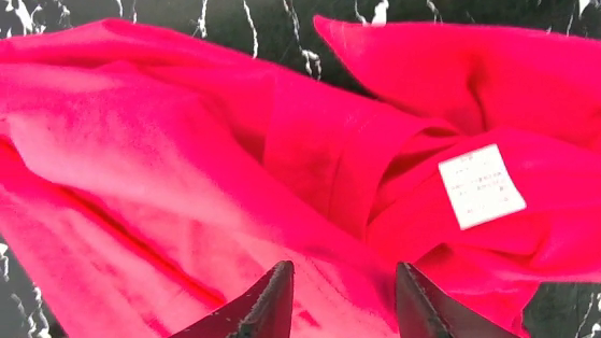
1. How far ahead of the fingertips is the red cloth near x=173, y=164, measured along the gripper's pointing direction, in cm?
4.5 centimeters.
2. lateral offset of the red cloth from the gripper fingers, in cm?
6.9 centimeters to the left.
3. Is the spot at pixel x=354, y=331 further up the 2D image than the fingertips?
No.
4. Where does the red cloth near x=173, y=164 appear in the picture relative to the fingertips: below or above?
Above.
